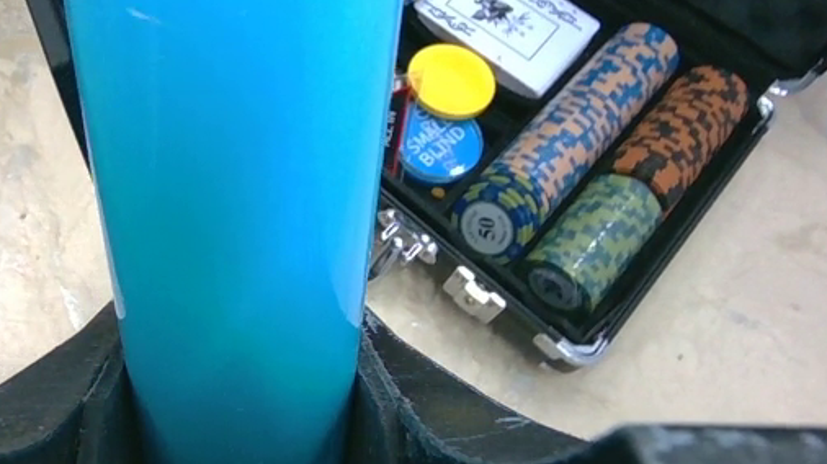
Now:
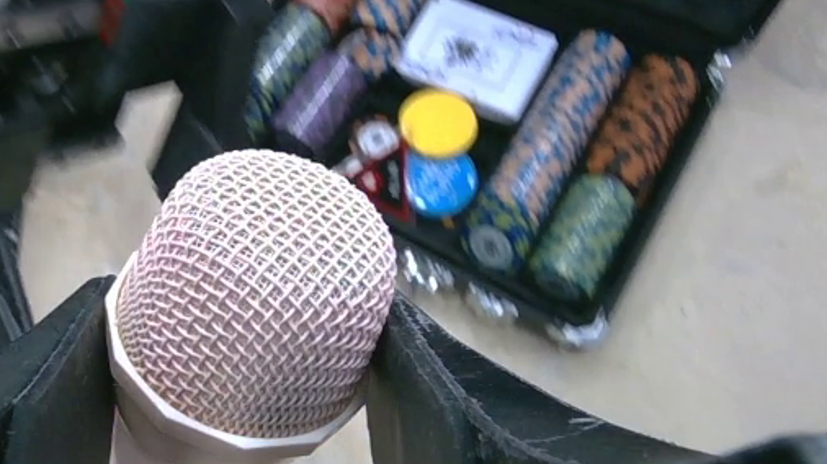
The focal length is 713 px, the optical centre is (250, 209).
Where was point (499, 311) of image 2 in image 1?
[483, 300]
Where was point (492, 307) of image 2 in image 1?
[476, 295]
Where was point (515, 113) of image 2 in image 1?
[540, 89]
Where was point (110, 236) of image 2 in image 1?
[33, 118]
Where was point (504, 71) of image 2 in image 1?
[536, 42]
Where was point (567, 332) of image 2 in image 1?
[559, 343]
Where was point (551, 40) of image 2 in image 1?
[594, 24]
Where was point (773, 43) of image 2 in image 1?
[817, 96]
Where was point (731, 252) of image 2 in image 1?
[741, 302]
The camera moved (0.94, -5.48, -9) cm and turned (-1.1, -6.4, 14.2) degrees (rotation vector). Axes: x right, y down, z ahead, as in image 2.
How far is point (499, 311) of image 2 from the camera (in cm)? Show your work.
Match in image 1: (483, 300)
Lens distortion: small
With the camera's turn undone = (483, 300) rotated by (1.1, 6.4, -14.2) degrees = (588, 217)
Parallax in y = 217 - 311 = -94 px
Pixels from centre = 217 - 209 = 8 px
Depth = (focal length × move down - pixels from centre × move ahead) / parallax = (713 × (-5.48) - 8 × (-9)) / (-94) = (-3907.24 - (-72)) / (-94) = -3835.24 / (-94) = 40.8 cm
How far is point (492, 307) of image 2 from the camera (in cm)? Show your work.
Match in image 1: (476, 295)
Lens distortion: small
With the camera's turn undone = (476, 295) rotated by (1.1, 6.4, -14.2) degrees = (579, 214)
Parallax in y = 214 - 307 = -93 px
Pixels from centre = 214 - 209 = 5 px
Depth = (focal length × move down - pixels from centre × move ahead) / parallax = (713 × (-5.48) - 5 × (-9)) / (-93) = (-3907.24 - (-45)) / (-93) = -3862.24 / (-93) = 41.5 cm
